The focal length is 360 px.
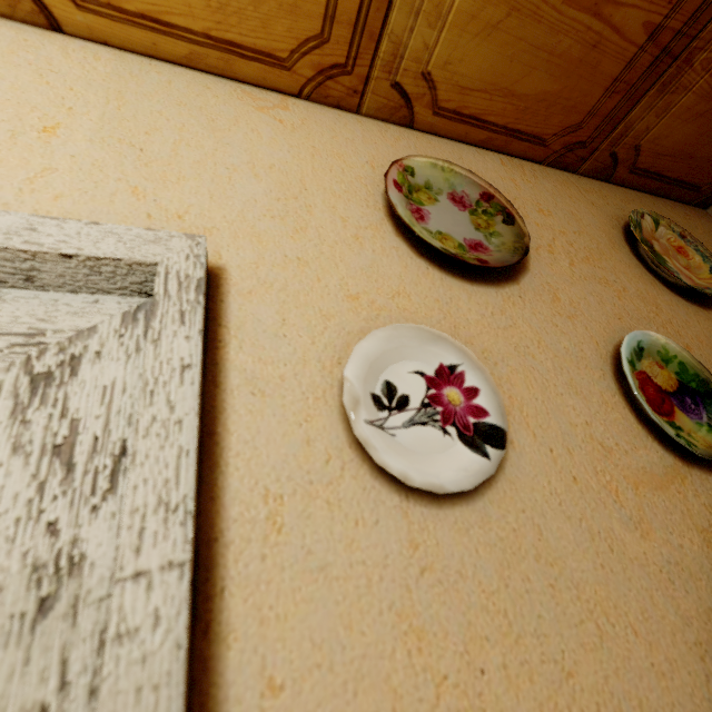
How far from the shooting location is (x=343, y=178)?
81cm

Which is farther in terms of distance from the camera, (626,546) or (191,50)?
(191,50)

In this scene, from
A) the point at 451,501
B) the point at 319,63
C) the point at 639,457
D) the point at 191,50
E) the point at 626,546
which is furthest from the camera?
the point at 319,63

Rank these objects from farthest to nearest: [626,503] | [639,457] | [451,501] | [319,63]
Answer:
[319,63] > [639,457] > [626,503] > [451,501]

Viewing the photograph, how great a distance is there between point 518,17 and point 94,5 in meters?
0.94

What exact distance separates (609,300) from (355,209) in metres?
0.68

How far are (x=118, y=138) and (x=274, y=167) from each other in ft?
0.92

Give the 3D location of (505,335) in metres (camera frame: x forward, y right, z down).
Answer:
(0.71, 0.30, -0.04)

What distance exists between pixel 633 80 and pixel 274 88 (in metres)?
1.02

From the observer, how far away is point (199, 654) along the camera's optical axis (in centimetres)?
34

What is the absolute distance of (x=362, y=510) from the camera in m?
0.45

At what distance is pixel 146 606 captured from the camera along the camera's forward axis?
11.7 inches

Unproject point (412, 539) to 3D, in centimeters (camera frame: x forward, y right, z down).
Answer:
(45, 7, 23)

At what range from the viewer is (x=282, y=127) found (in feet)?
2.74

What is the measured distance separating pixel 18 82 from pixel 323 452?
33.6 inches

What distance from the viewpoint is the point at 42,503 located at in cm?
35

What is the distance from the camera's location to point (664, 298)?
1008 mm

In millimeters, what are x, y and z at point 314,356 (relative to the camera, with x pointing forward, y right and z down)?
(544, -64, 1)

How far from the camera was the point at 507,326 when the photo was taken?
73cm

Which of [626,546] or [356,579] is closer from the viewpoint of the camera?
[356,579]

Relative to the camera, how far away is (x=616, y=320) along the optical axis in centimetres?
87

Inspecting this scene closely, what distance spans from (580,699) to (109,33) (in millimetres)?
1396

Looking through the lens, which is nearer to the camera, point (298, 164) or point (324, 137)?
point (298, 164)
